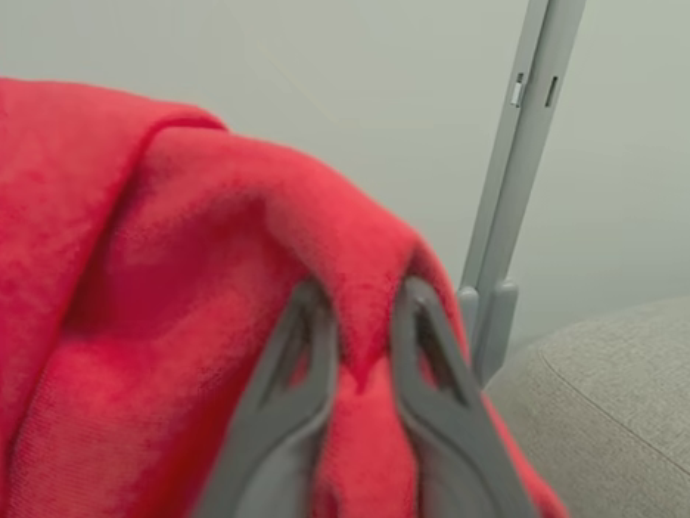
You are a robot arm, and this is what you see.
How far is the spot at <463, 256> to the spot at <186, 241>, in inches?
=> about 29.7 inches
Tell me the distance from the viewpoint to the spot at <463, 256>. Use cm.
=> about 84.4 centimeters
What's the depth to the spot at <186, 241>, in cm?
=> about 10.8 centimeters
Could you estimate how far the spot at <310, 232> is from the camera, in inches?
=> about 3.8 inches
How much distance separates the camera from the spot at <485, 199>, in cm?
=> about 82.6 centimeters
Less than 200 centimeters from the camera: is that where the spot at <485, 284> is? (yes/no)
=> yes
